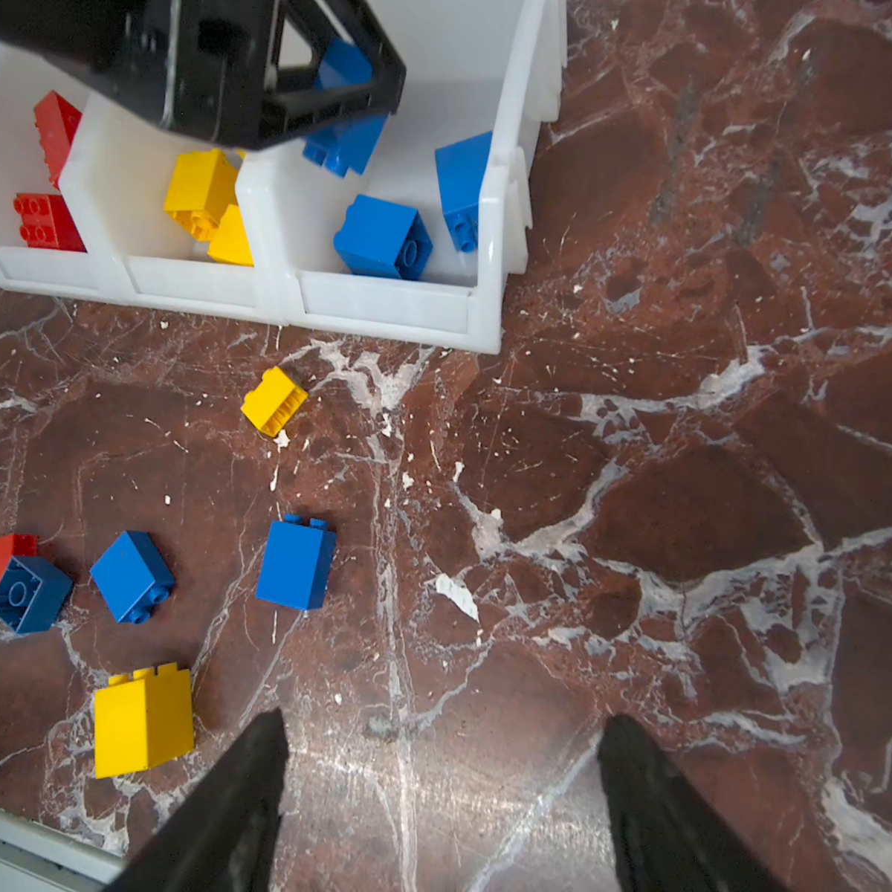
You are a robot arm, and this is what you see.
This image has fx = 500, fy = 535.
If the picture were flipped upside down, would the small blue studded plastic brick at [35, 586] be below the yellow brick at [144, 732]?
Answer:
Yes
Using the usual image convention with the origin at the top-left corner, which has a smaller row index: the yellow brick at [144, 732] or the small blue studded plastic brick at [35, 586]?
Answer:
The small blue studded plastic brick
